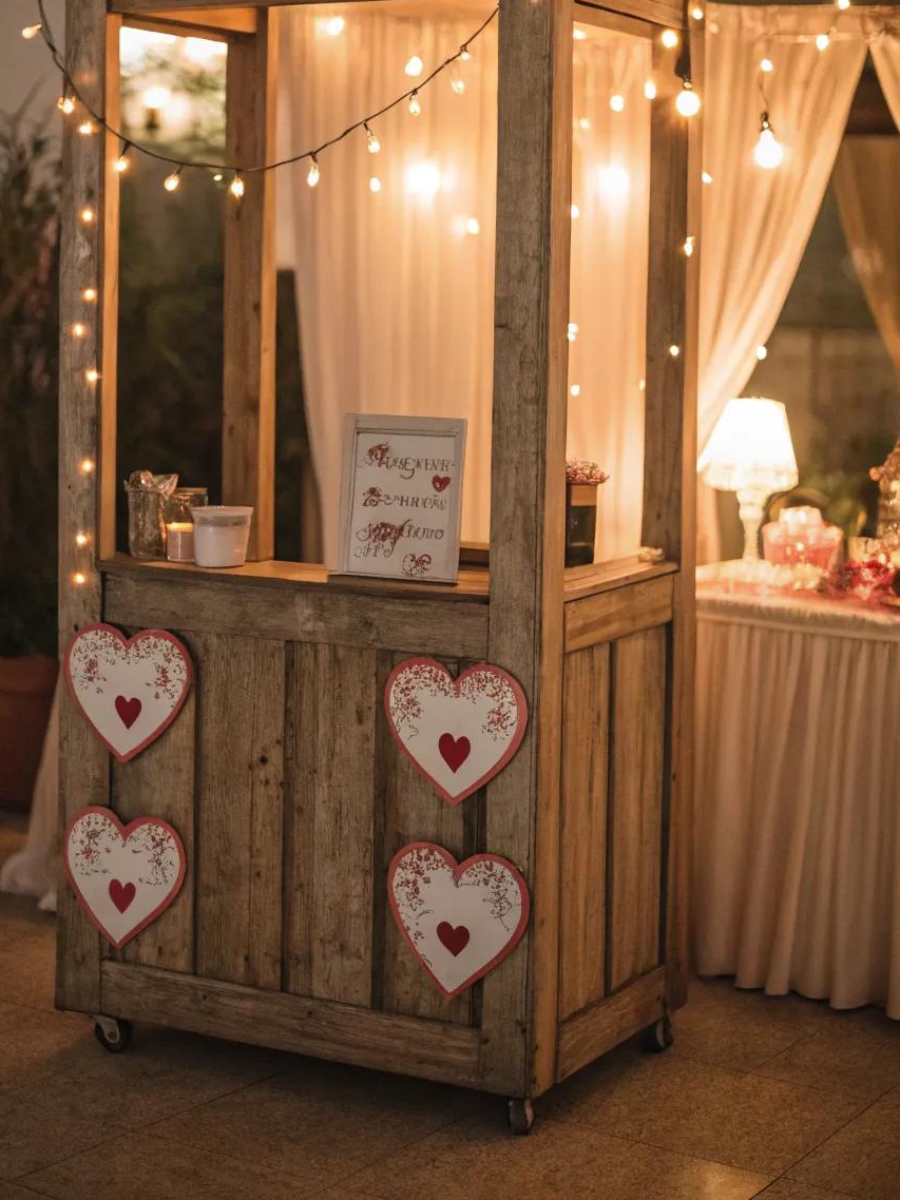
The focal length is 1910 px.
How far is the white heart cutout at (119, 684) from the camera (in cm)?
407.8
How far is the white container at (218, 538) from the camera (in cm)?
407.0
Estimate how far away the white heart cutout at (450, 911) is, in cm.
374.0
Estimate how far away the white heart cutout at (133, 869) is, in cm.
408.6
